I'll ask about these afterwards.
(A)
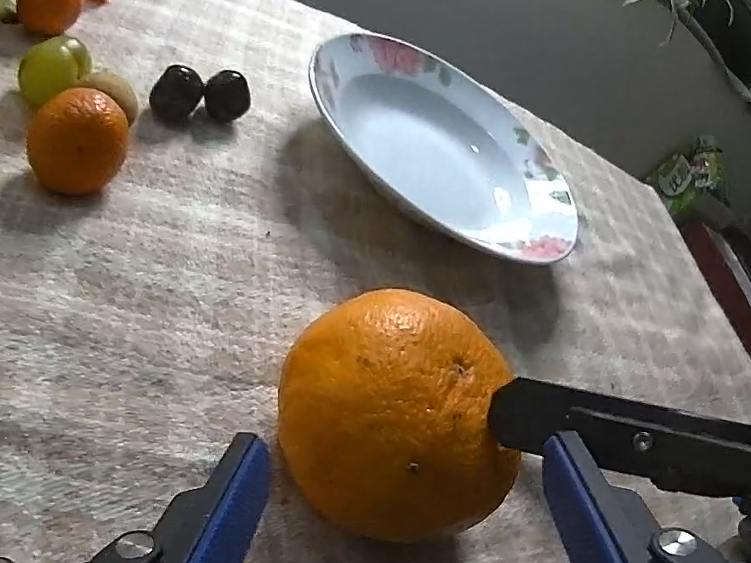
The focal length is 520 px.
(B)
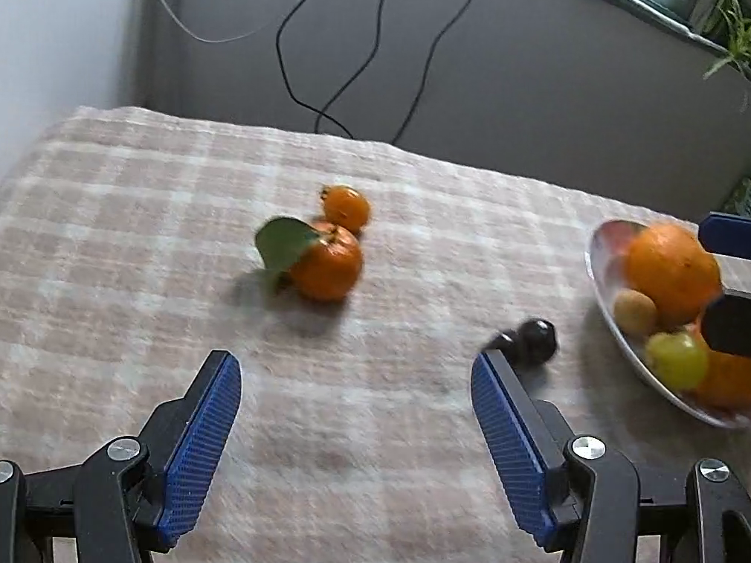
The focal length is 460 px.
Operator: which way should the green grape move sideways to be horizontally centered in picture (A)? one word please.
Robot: right
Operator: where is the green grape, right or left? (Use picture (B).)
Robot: right
